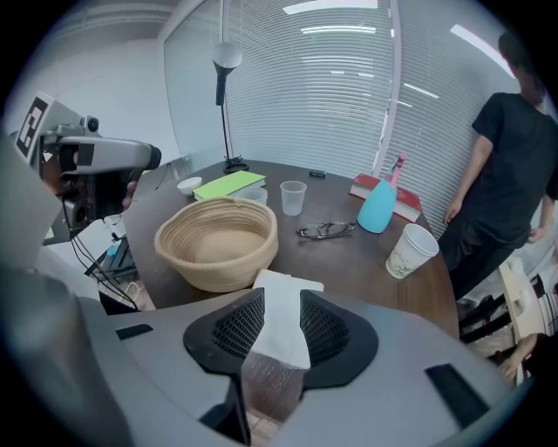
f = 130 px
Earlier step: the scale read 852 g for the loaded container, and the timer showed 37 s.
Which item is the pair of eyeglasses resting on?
The eyeglasses are resting on the dark table.
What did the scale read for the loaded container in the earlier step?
The scale read 852 g.
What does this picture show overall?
A gripper faces a dark table holding a woven basket, cups, glasses, books and a blue spray bottle, with a person in dark clothes standing to the right and window blinds behind.
How far from the camera would you say the point @ <283, 313> is (cm)?
12.6
